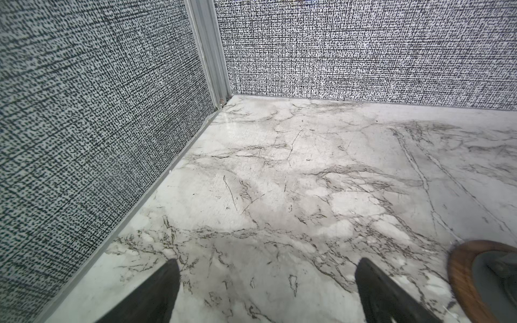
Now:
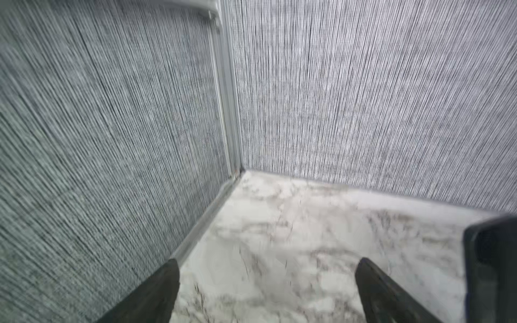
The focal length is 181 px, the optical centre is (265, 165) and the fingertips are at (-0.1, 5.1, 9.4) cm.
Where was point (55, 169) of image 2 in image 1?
out of view
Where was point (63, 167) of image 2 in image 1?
out of view
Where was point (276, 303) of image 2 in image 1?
[272, 232]
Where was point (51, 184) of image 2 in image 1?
out of view
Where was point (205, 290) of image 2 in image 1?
[176, 223]
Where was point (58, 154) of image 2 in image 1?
out of view
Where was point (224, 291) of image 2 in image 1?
[202, 223]
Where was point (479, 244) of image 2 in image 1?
out of view
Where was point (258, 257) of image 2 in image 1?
[248, 182]
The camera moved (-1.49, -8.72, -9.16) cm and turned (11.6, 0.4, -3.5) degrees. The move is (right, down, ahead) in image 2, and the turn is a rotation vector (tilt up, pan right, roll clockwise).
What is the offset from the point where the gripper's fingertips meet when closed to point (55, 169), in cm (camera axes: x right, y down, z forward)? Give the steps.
Match in image 1: out of view, so can't triangulate
Estimated depth ≈ 20.6 cm
Right of the camera ≈ -24.1 cm
Down from the camera ≈ 0.4 cm
From the fingertips = (right, down, depth) - fingertips = (-24.1, 0.4, 20.6) - (-0.1, 5.1, 9.4) = (-24.0, -4.7, 11.2) cm
Would closing now pinch that exact spot? no
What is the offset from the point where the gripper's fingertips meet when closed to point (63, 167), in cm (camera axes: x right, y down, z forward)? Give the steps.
Match in image 1: out of view, so can't triangulate
Estimated depth ≈ 21.2 cm
Right of the camera = (x - centre x) · depth / focal length = (63 - 265) · 21.2 / 181 = -23.7 cm
Down from the camera = (y - centre y) · depth / focal length = (167 - 165) · 21.2 / 181 = 0.2 cm
From the fingertips = (right, down, depth) - fingertips = (-23.7, 0.2, 21.2) - (-0.1, 5.1, 9.4) = (-23.6, -4.9, 11.8) cm
Would closing now pinch that exact spot? no
